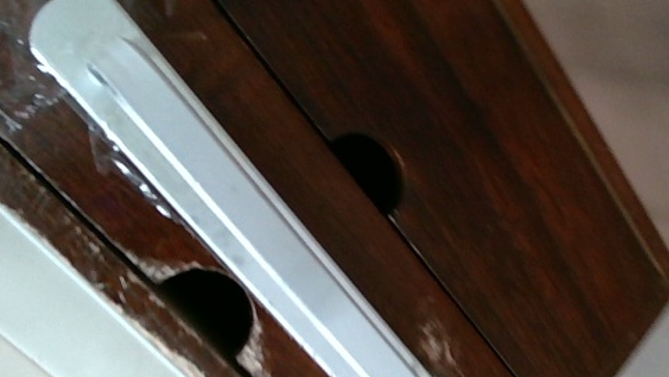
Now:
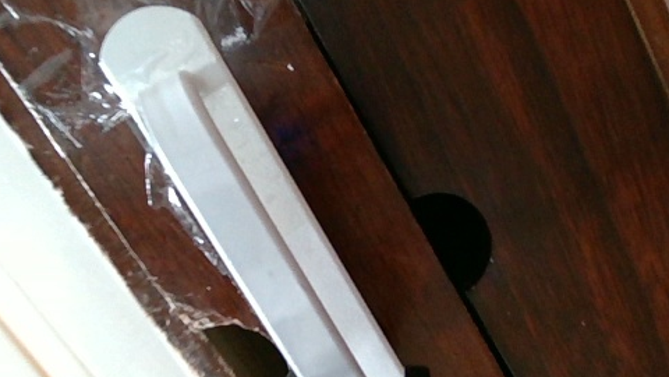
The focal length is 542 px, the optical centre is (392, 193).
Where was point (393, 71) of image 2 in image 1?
[295, 30]
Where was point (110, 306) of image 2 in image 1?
[59, 291]
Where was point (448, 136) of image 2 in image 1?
[350, 82]
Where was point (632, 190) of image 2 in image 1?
[503, 111]
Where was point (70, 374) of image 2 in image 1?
[24, 373]
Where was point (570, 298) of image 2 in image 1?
[475, 208]
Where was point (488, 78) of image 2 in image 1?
[374, 29]
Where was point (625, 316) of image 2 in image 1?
[519, 217]
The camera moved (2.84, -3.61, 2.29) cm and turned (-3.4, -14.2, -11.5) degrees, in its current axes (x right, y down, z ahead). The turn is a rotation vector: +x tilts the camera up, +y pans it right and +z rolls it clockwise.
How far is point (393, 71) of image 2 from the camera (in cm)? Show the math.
Same point in image 1: (295, 30)
Lens distortion: small
With the camera's turn undone = (295, 30) rotated by (3.4, 14.2, 11.5) degrees = (467, -7)
Disparity in y = -7 - 71 = -78 px
Pixels from centre = -7 - 193 = -200 px
Depth = (focal length · move down - pixels from centre · move ahead) / disparity = (542 · (-3.61) - (-200) · 2.29) / (-78) = (-1956.62 - (-458)) / (-78) = -1498.62 / (-78) = 19.2 cm
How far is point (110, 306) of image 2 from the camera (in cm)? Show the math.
Same point in image 1: (59, 291)
Lens distortion: small
With the camera's turn undone = (59, 291) rotated by (3.4, 14.2, 11.5) degrees = (215, 201)
Disparity in x = 215 - 110 = 105 px
Pixels from centre = 215 - 392 = -177 px
Depth = (focal length · move right - pixels from centre · move ahead) / disparity = (542 · 2.84 - (-177) · 2.29) / 105 = (1539.28 - (-405.33)) / 105 = 1944.61 / 105 = 18.5 cm
